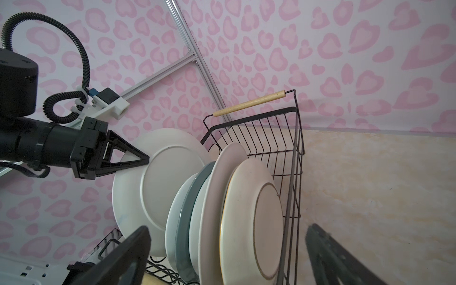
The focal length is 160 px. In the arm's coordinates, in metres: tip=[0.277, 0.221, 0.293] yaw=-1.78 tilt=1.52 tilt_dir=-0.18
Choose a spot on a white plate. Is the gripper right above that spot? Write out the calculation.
White plate: pixel (146, 186)
Spot straight below the gripper: below the image
Offset right in the image ≈ -0.194 m
Offset up in the image ≈ 0.171 m
Image right, in the arm's axes = (cos(yaw), sin(yaw)) = (cos(-1.78), sin(-1.78)) = (-0.208, -0.978)
Image up, in the arm's axes = (-sin(yaw), cos(yaw)) = (0.978, -0.208)
Move = offset right × image right + offset up × image up = -0.194 × (-0.208, -0.978) + 0.171 × (0.978, -0.208) = (0.208, 0.154) m
New position = tip + move = (0.277, 0.221) + (0.208, 0.154) = (0.485, 0.375) m
Length of the move = √(0.208² + 0.154²) = 0.259 m
Lined up (within 0.02 m)? 0.259 ≥ 0.02, so no
